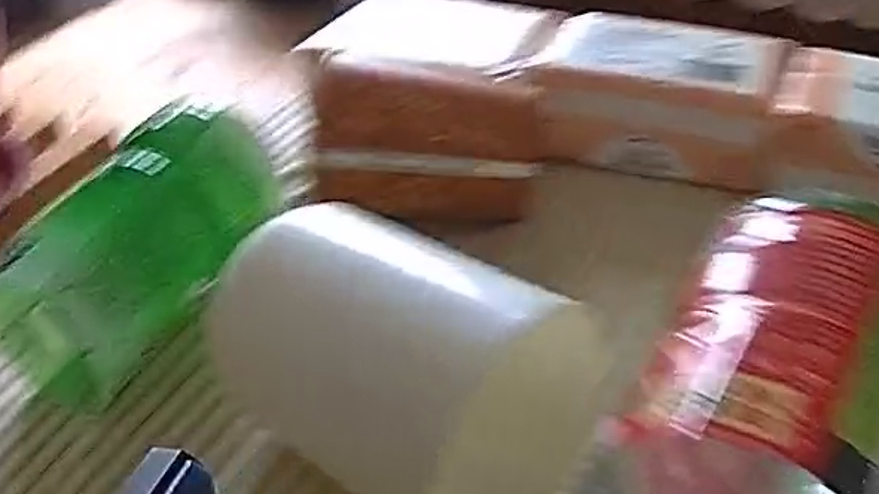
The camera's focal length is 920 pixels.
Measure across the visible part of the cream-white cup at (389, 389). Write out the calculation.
Real span ≈ 7.0 cm
Edges: (342, 485), (459, 251)
Apparent span = sqrt((459 - 342)^2 + (485 - 251)^2) = 262 px
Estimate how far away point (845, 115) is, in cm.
36.8
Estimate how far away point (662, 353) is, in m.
0.219
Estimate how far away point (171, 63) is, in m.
1.300
